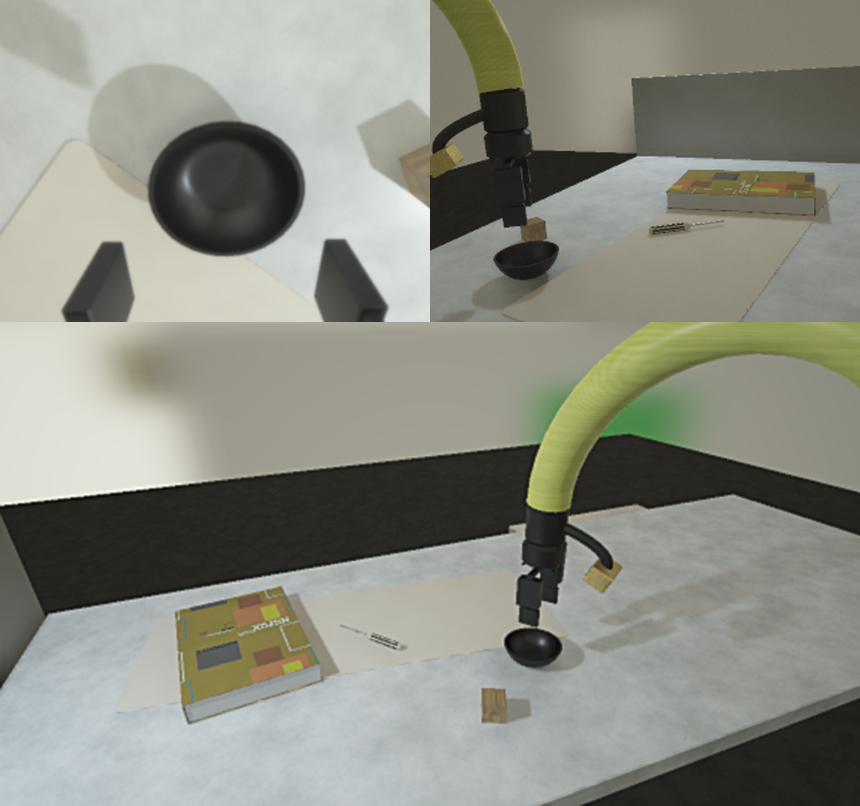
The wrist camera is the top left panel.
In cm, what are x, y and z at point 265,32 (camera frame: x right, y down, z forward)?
(2.5, -6.4, 13.1)

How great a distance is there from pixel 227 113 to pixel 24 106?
111 mm

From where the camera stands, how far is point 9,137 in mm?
155

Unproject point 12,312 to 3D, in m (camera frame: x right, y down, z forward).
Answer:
(-0.162, 0.122, 0.214)

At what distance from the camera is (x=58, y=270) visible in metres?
0.195

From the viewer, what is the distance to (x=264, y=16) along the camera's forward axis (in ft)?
0.420

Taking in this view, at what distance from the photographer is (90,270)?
0.237 feet

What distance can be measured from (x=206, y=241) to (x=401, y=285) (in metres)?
0.166

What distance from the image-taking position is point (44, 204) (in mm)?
171

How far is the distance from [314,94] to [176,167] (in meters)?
0.086

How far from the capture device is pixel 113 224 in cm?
17.7

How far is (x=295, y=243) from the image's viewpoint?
7.29 inches

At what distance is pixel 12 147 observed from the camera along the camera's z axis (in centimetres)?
15.7

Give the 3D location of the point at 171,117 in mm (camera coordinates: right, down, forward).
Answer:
(-24, -24, 149)

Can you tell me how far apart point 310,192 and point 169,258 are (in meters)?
0.108

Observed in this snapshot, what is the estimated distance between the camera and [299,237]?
0.183 m
